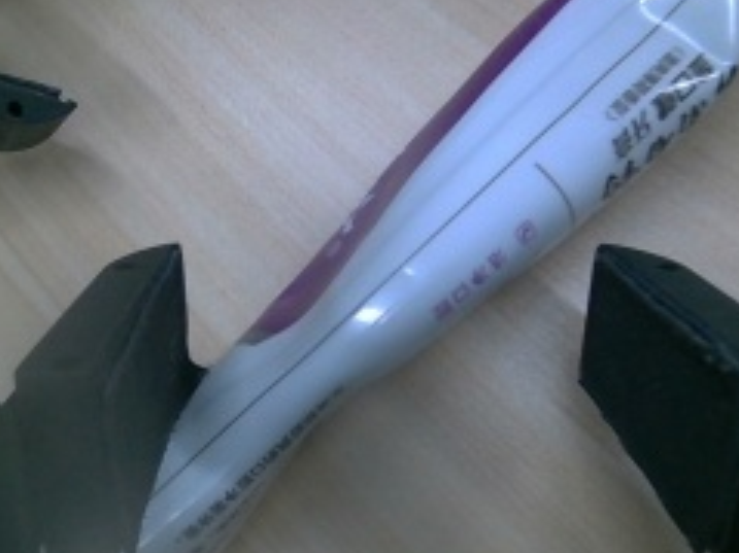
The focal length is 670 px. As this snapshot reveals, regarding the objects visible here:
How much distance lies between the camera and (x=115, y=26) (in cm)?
15.7

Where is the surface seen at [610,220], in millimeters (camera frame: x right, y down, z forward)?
(43, -10, 124)

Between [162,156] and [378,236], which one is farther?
[162,156]

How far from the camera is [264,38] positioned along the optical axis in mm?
148

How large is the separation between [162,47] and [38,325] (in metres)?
0.070

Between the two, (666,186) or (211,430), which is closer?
(211,430)

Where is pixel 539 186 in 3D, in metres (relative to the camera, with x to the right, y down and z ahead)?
(0.025, -0.013, 0.101)

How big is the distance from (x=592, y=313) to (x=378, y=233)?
3.2 centimetres

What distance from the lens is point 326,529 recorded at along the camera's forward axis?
119 mm

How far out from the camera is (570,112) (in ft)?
0.333

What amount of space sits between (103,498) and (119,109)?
109 mm

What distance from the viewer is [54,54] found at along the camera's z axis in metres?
0.159

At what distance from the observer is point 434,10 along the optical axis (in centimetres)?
14.2

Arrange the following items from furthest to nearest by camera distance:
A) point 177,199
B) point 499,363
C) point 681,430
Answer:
point 177,199 → point 499,363 → point 681,430

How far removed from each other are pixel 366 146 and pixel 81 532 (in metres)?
0.092

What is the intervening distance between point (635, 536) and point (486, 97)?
74 mm

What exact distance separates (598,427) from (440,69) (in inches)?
2.97

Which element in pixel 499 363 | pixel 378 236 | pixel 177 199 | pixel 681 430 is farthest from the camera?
pixel 177 199

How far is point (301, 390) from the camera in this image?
0.098 m

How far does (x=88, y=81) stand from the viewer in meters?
0.154

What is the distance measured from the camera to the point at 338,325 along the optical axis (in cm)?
9.9

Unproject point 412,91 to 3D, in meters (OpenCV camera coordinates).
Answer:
(0.009, -0.038, 0.138)
